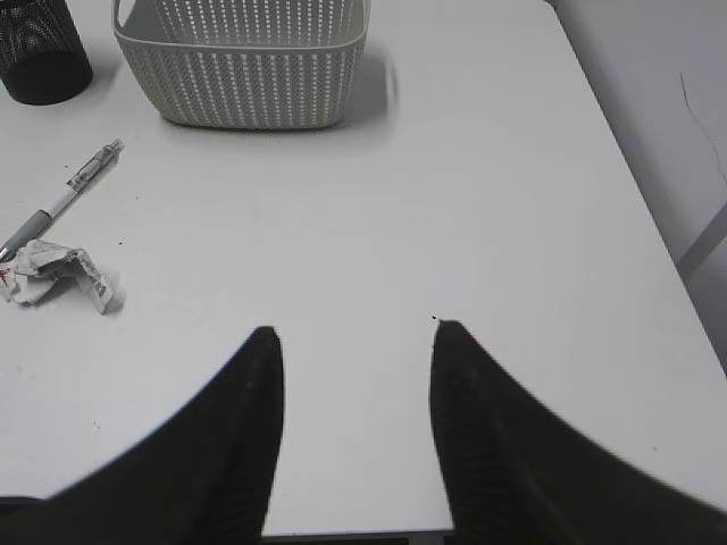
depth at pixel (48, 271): 37.2 cm
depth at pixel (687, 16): 47.8 cm
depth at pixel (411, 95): 53.5 cm
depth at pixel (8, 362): 35.4 cm
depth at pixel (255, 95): 45.7 cm
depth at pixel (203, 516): 5.9 cm
